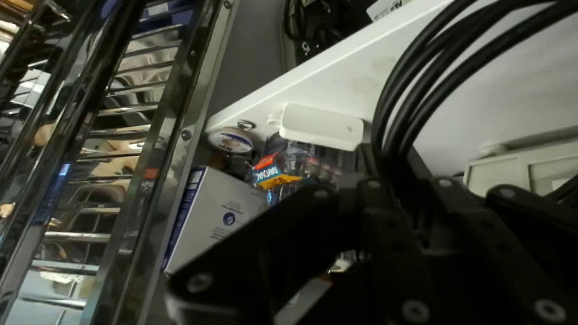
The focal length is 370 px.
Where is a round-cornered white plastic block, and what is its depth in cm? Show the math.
Pixel: (321, 126)
Endpoints: (269, 117), (364, 135)
Size in pixels = √((364 − 269)² + (135 − 117)²) = 97 px
True size ≈ 8.2 cm
Depth = focal length × true size ÷ size in pixels = 370 × 8.2 ÷ 97 = 31.3 cm
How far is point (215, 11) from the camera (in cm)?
42.1
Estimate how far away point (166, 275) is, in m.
0.315
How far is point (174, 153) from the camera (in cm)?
35.2
